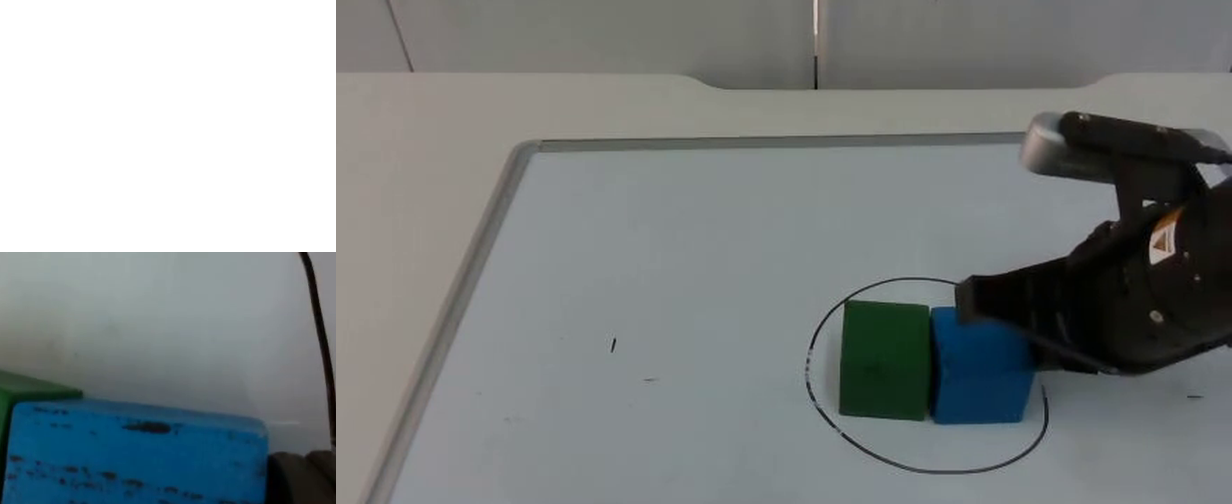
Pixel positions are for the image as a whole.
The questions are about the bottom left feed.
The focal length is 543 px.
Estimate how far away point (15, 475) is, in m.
0.117
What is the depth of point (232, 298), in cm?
16.3
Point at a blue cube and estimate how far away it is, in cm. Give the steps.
Position in the image: (129, 473)
Edge pixels: (4, 471), (266, 471)
Size in pixels = 266 − 4 = 262 px
Real size ≈ 5.4 cm
Distance = focal length × real size / size in pixels = 543 × 5.4 / 262 = 11.2 cm
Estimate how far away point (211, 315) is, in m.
0.164
